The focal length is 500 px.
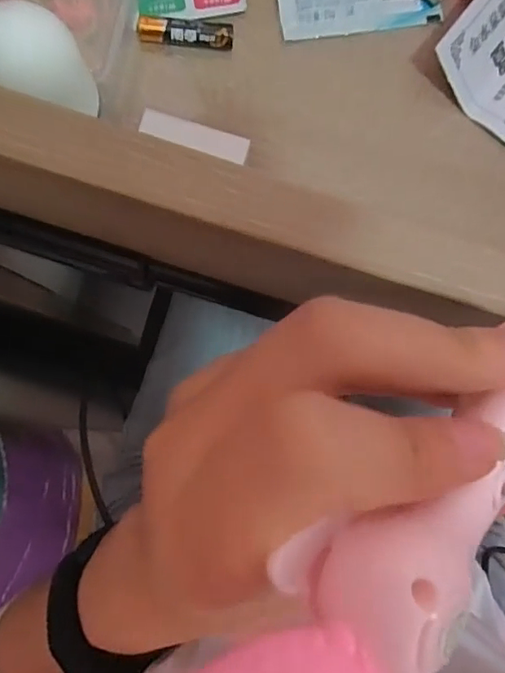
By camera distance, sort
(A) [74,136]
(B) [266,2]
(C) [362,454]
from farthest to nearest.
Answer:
(B) [266,2] → (A) [74,136] → (C) [362,454]

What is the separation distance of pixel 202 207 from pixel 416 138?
0.150 metres

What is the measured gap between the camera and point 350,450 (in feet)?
0.253

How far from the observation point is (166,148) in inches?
5.43

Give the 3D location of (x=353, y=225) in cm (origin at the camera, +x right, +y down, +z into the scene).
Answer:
(2.8, -3.1, 14.2)

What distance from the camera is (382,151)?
24.1 cm

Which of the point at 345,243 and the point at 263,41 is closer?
the point at 345,243

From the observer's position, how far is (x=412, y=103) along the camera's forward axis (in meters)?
0.241

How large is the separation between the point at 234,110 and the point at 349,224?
122 mm

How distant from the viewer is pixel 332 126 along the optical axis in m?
0.241

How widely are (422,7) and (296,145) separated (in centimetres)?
8.9

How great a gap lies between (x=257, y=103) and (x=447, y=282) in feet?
0.477

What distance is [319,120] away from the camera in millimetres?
241

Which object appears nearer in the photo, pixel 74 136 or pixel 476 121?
pixel 74 136

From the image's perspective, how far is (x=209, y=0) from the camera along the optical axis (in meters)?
0.233

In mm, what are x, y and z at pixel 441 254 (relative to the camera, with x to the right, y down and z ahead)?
(53, -23, 142)

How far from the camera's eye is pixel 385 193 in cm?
23.7

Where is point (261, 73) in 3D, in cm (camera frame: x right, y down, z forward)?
(0.4, -12.4, 23.7)

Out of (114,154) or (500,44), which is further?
(500,44)

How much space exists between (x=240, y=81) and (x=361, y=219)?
0.132m

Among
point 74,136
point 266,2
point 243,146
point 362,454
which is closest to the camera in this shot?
point 362,454

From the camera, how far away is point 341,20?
238 millimetres
